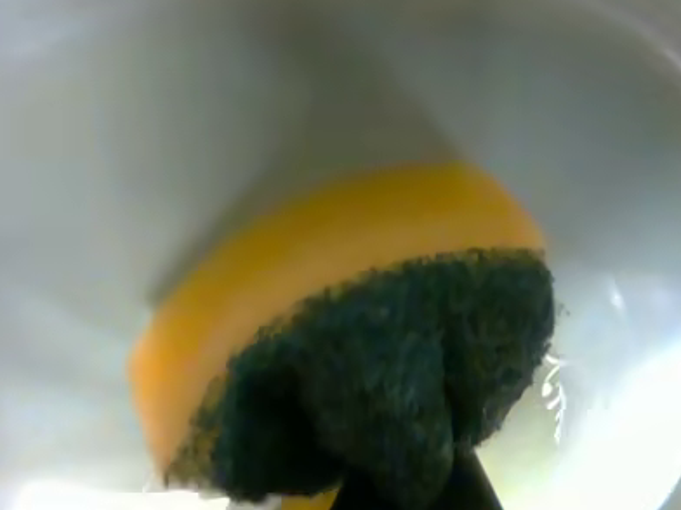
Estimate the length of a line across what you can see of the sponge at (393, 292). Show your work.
True size ≈ 6.5 cm
Edges: (228, 493), (489, 177)
Size in the image = √((489 − 228)² + (493 − 177)²) = 410 px
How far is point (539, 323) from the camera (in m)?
0.09
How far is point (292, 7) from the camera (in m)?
0.07
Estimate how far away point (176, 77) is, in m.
0.07
